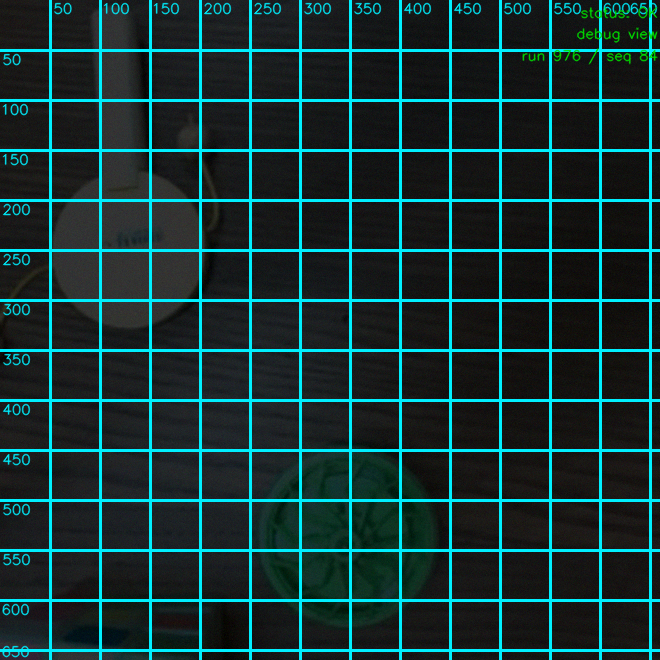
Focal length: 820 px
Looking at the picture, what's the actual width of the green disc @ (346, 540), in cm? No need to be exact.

5

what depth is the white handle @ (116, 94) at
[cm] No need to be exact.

26

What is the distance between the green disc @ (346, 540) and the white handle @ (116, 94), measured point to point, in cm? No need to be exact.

16

